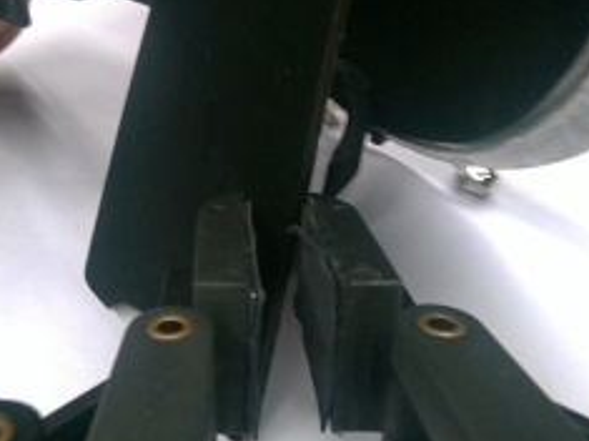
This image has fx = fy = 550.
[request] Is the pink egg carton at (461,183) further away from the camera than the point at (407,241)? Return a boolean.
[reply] I'd need a view that shows the pink egg carton, and this one doesn't.
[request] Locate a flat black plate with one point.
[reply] (236,93)
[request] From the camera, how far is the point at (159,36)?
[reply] 4.6 inches
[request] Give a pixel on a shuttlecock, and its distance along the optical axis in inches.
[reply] I don't see the shuttlecock anywhere in the frame.
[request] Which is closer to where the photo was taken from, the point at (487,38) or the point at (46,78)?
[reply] The point at (487,38)
